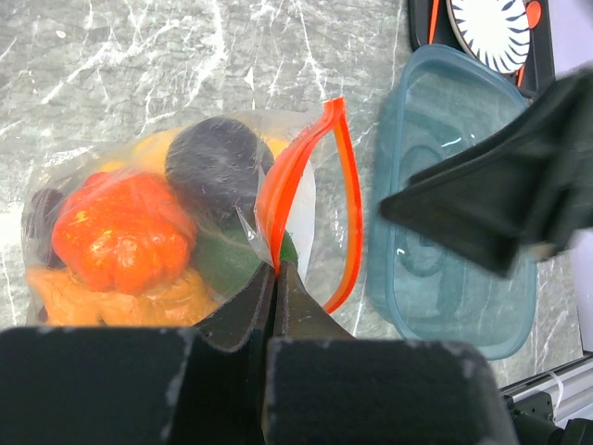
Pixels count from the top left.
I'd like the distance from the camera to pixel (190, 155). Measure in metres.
About 0.231 m
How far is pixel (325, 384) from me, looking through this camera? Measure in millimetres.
About 31 mm
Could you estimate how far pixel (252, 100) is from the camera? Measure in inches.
About 15.6 in
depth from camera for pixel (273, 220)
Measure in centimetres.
About 13.3 cm
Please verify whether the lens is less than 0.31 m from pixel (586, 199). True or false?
True
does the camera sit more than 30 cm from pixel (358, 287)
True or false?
True
